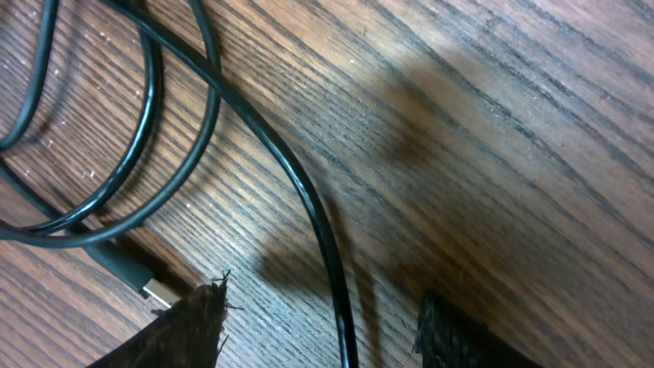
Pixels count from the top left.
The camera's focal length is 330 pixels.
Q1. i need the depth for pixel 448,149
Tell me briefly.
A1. 9.0 centimetres or so.

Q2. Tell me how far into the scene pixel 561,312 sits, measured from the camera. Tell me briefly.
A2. About 8.8 centimetres.

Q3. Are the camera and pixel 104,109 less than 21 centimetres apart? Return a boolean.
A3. True

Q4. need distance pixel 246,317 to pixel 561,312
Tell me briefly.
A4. 9.6 centimetres or so.

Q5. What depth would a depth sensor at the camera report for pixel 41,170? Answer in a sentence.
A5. That's 13.1 centimetres.

